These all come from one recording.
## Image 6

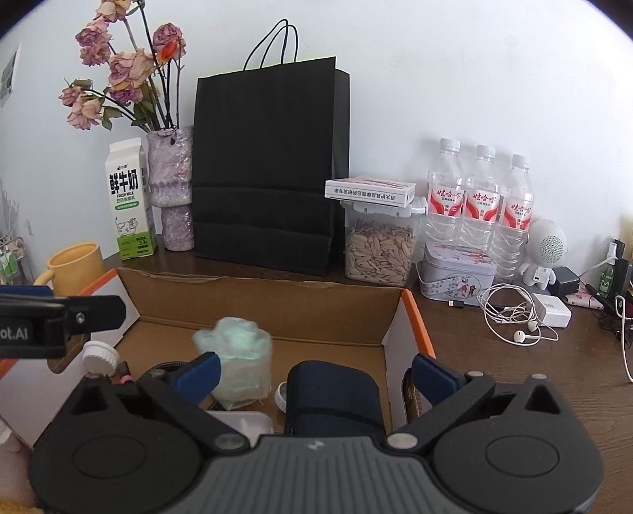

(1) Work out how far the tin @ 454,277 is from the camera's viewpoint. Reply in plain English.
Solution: 0.371 m.
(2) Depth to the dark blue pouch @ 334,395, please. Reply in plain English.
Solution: 0.190 m.
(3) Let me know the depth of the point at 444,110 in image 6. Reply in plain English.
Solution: Roughly 0.387 m from the viewpoint.
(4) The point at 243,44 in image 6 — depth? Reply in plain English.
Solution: It's about 0.412 m away.
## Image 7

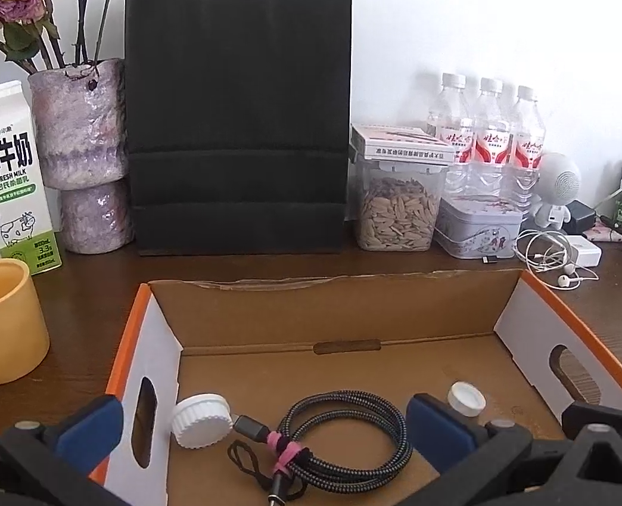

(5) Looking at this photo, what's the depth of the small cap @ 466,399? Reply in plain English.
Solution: 0.301 m from the camera.
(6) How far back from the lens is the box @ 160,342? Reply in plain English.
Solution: It's roughly 0.307 m from the lens.
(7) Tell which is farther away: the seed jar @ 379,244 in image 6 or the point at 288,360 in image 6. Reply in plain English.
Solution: It would be the seed jar @ 379,244 in image 6.
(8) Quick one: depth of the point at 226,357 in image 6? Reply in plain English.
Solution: It's roughly 0.198 m from the lens.
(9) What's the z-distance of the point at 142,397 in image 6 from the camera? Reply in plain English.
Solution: It's about 0.073 m away.
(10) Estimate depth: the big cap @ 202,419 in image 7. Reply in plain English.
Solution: It's roughly 0.248 m from the lens.
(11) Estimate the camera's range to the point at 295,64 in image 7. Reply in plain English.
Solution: Somewhere near 0.454 m.
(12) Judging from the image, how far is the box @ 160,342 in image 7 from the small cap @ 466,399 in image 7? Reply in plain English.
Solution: roughly 0.229 m
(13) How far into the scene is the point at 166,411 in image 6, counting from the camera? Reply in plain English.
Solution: The camera is 0.063 m from the point at 166,411 in image 6.
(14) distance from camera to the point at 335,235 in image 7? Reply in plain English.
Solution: The camera is 0.537 m from the point at 335,235 in image 7.
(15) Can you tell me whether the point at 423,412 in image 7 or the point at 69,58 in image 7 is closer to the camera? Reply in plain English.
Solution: I'd say the point at 423,412 in image 7.
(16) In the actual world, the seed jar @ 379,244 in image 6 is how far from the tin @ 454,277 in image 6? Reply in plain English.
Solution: Just about 0.113 m.
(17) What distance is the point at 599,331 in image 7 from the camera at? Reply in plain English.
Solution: 0.411 m or so.
